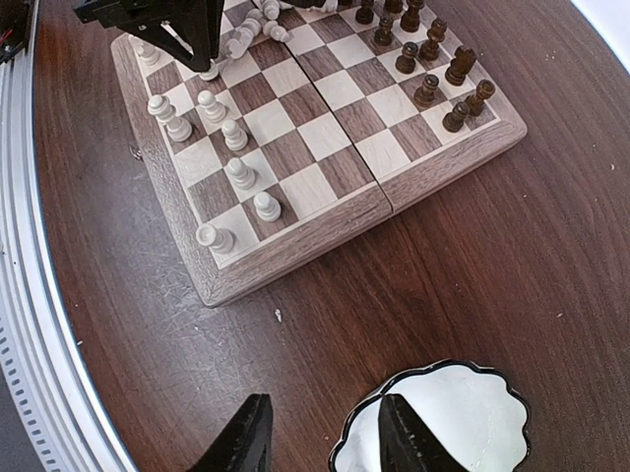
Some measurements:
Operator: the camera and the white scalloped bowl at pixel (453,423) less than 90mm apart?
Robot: no
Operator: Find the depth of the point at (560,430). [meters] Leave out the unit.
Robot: 0.208
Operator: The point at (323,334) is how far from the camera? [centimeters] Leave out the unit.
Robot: 23.1
